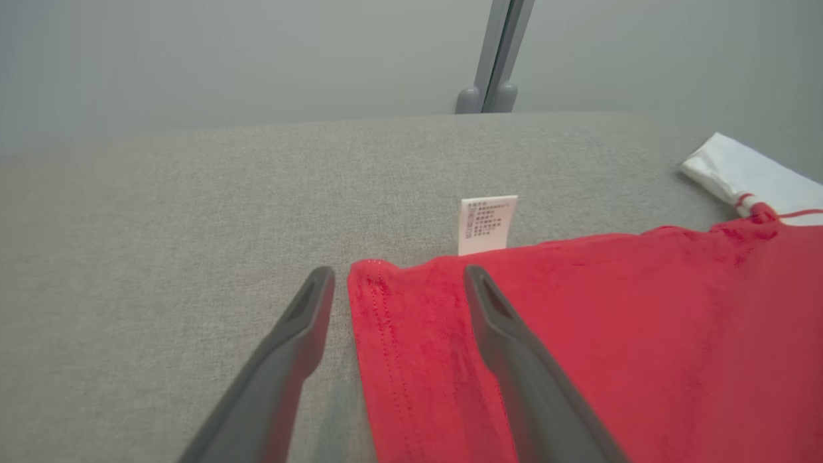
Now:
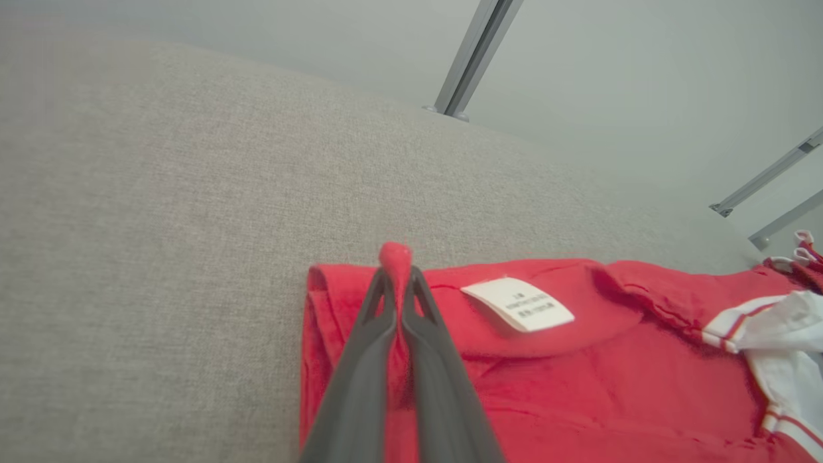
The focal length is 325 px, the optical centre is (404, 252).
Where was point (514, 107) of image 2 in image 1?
[565, 60]
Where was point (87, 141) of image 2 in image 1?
[131, 315]
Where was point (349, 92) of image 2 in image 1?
[377, 138]
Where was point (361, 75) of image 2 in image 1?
[385, 82]
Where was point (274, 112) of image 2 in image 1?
[303, 203]
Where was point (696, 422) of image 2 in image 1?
out of view
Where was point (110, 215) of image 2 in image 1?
[167, 411]
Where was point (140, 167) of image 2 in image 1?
[185, 334]
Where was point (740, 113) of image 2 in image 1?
out of view
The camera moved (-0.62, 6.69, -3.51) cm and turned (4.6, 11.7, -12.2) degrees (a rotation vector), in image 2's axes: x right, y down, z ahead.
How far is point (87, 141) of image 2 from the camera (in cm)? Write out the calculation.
Same point in image 1: (131, 315)
Lens distortion: too large to triangulate
Estimated depth ≈ 15.9 cm
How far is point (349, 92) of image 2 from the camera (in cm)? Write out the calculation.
Same point in image 1: (377, 138)
Lens distortion: small
Corrected for the turn = (377, 138) rotated by (-4.6, -11.7, 12.2) degrees = (333, 153)
Parallax in y = 153 − 92 = 61 px
Pixels from centre = 153 − 252 = -99 px
Depth = (focal length × move down − pixels from centre × move ahead) ÷ parallax = (325 × 6.69 − (-99) × (-3.51)) ÷ 61 = (2174.25 − 347.49) ÷ 61 = 1826.76 ÷ 61 = 29.9 cm
